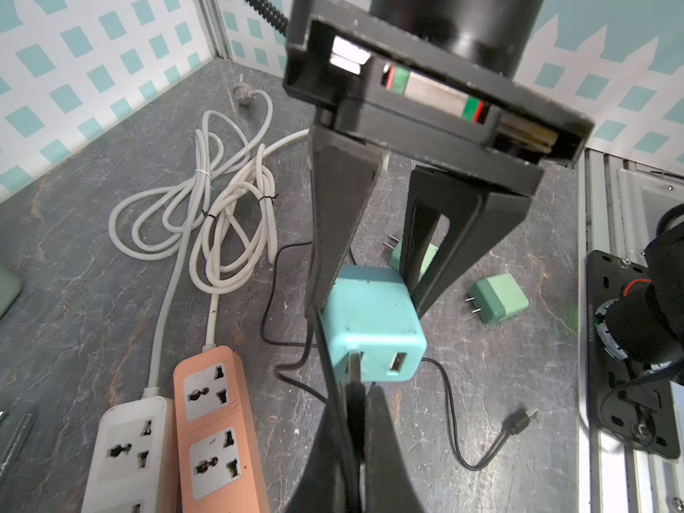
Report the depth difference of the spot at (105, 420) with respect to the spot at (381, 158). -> 0.151 m
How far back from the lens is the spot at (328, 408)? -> 0.085 m
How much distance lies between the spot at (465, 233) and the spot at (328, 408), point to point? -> 0.072 m
